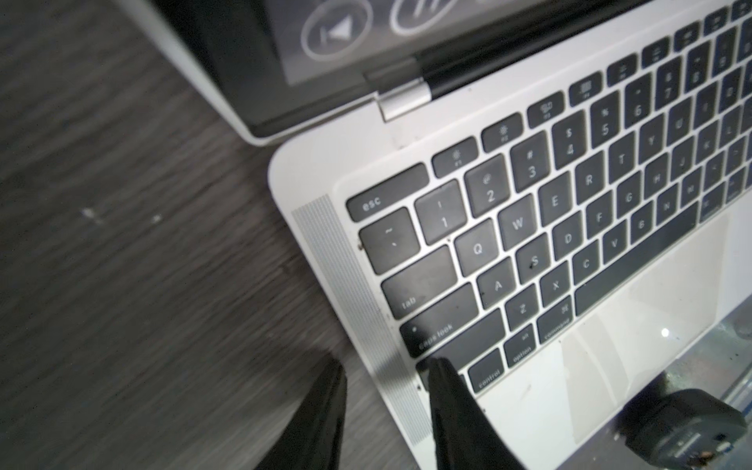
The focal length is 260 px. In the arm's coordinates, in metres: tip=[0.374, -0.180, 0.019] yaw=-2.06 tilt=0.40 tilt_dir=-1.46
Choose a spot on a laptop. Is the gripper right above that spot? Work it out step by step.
Laptop: pixel (510, 178)
Where the gripper would land: (382, 374)
Error right in the picture ≈ 0.048 m
Error up in the picture ≈ 0.064 m
Picture right, in the arm's axes = (cos(yaw), sin(yaw)) = (cos(-2.06), sin(-2.06)) = (-0.470, -0.883)
Picture up, in the arm's axes = (-sin(yaw), cos(yaw)) = (0.883, -0.470)
Move = error right × picture right + error up × picture up = 0.048 × (-0.470, -0.883) + 0.064 × (0.883, -0.470) = (0.034, -0.072) m
New position = tip + move = (0.374, -0.180) + (0.034, -0.072) = (0.408, -0.252) m
Length of the move = √(0.034² + (-0.072)²) = 0.080 m
Lined up (within 0.02 m)? 0.080 ≥ 0.02, so no
